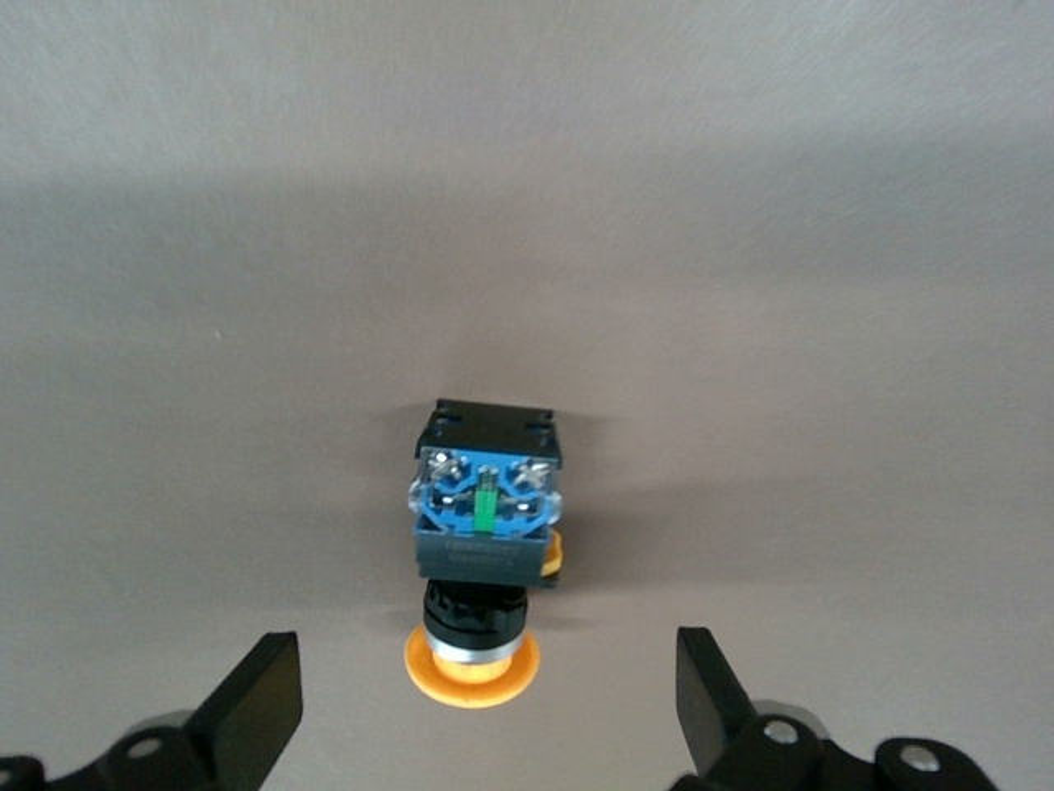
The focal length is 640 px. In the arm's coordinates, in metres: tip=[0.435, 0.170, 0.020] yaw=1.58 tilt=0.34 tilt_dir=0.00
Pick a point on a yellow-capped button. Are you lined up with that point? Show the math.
Yellow-capped button: at (475, 668)
Spot straight below the gripper: (493, 628)
Error right in the image ≈ -0.005 m
Error up in the image ≈ -0.014 m
Image right, in the arm's axes = (cos(yaw), sin(yaw)) = (cos(1.58), sin(1.58)) = (-0.009, 1.000)
Image up, in the arm's axes = (-sin(yaw), cos(yaw)) = (-1.000, -0.009)
Move = error right · image right + error up · image up = -0.005 · (-0.009, 1.000) + (-0.014) · (-1.000, -0.009) = (0.014, -0.005) m
Target = tip + move = (0.435, 0.170) + (0.014, -0.005) = (0.449, 0.165) m
Distance to move = √(0.014² + (-0.005)²) = 0.015 m
Lined up (within 0.02 m)? 0.015 < 0.02, so yes
